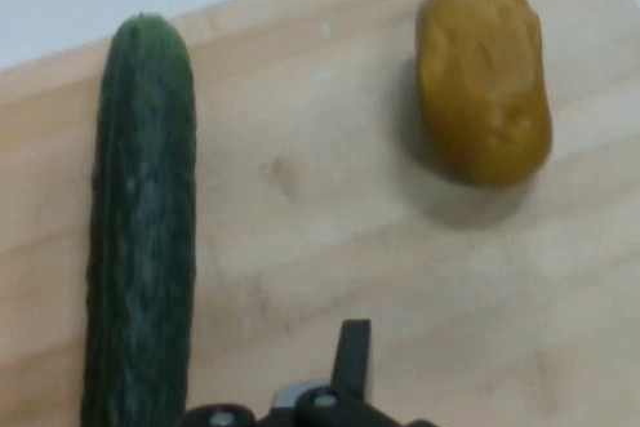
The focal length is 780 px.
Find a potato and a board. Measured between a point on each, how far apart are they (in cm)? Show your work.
Potato: pixel (484, 80), depth ≈ 30.8 cm
Board: pixel (387, 230), depth ≈ 33.1 cm
Difference in the image plane ≈ 7.2 cm
Depth difference = 33.1 − 30.8 = 2.3 cm
Straight-line distance = √(difference in the image plane² + depth difference²) = √(7.2² + 2.3²) = 7.6 cm
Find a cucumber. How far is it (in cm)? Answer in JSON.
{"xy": [141, 267], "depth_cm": 28.4}
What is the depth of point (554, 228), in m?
0.331
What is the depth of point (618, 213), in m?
0.334
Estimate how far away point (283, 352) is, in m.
0.307
